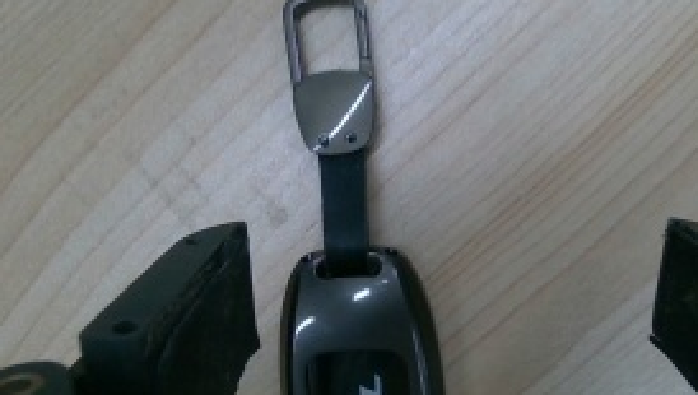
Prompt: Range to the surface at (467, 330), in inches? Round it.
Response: 6

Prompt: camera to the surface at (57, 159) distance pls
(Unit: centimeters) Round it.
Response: 16

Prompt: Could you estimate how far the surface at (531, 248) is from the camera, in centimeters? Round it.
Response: 14

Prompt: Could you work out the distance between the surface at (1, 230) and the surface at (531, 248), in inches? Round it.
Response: 6

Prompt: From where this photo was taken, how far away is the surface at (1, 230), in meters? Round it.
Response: 0.16

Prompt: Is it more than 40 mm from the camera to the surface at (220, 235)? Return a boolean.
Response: true

